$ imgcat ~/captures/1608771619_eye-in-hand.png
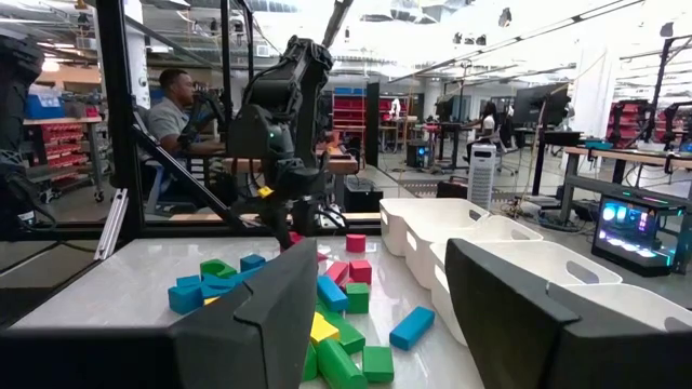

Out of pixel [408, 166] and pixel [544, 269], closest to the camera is pixel [544, 269].
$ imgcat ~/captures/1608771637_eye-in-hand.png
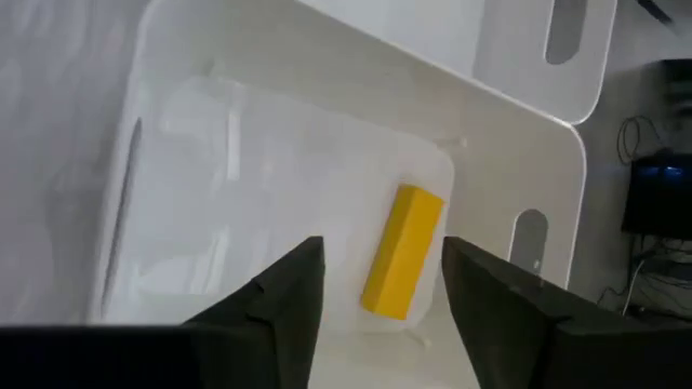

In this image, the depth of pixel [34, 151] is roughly 13.3 centimeters.
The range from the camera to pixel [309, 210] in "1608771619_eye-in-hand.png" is 74.8 centimeters.
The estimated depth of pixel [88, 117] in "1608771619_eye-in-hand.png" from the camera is 356.9 centimeters.
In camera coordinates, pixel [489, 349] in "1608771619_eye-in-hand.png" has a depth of 8.0 centimeters.
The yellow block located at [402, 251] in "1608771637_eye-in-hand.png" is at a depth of 20.3 centimeters.
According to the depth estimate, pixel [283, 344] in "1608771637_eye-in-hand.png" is 6.5 centimeters from the camera.
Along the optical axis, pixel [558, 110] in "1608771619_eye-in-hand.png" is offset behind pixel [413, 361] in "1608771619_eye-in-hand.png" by 309.8 centimeters.
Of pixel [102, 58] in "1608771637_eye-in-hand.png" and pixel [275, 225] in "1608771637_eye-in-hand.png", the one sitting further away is pixel [275, 225] in "1608771637_eye-in-hand.png".
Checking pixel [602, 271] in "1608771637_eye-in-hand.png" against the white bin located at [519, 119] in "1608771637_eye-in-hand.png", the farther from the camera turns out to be pixel [602, 271] in "1608771637_eye-in-hand.png".
